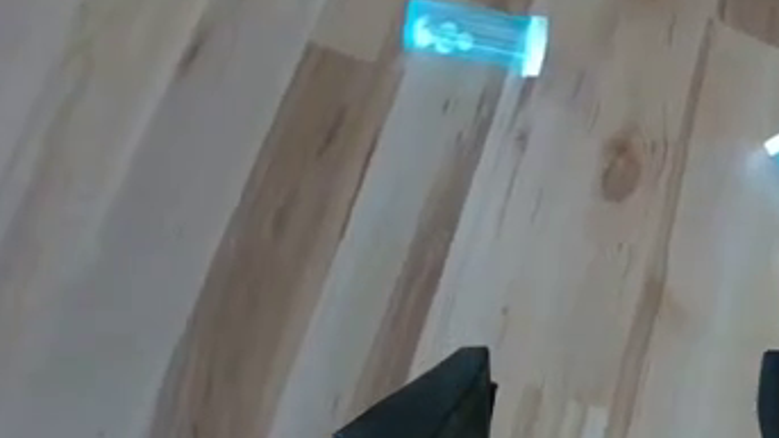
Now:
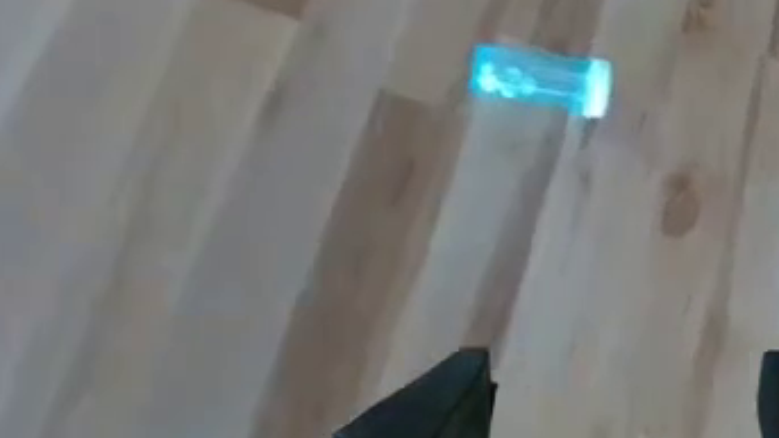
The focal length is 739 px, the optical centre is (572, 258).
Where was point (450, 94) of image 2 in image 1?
[383, 49]
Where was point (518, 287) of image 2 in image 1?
[449, 248]
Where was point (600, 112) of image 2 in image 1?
[538, 70]
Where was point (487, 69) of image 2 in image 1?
[421, 23]
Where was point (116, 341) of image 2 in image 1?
[18, 295]
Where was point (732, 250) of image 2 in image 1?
[672, 216]
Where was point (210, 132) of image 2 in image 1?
[124, 80]
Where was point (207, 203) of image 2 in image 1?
[120, 153]
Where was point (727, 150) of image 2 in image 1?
[671, 115]
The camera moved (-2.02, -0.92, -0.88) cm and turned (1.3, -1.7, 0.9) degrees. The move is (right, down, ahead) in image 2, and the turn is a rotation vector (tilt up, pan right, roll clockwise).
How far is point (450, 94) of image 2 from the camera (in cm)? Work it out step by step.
Same point in image 1: (383, 49)
Lens distortion: small
Without the rotation = (383, 49) rotated by (-1.3, 1.7, -0.9) degrees = (404, 71)
Disparity in x = 404 - 450 = -46 px
Pixels from centre = 404 - 572 = -168 px
Depth = (focal length * move right - pixels from centre * move ahead) / disparity = (739 * (-2.02) - (-168) * (-0.88)) / (-46) = (-1492.78 - 147.84) / (-46) = -1640.62 / (-46) = 35.7 cm
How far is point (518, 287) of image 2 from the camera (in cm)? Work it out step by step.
Same point in image 1: (449, 248)
Lens distortion: small
Without the rotation = (449, 248) rotated by (-1.3, 1.7, -0.9) degrees = (471, 267)
Disparity in x = 471 - 518 = -47 px
Pixels from centre = 471 - 572 = -101 px
Depth = (focal length * move right - pixels from centre * move ahead) / disparity = (739 * (-2.02) - (-101) * (-0.88)) / (-47) = (-1492.78 - 88.88) / (-47) = -1581.66 / (-47) = 33.7 cm
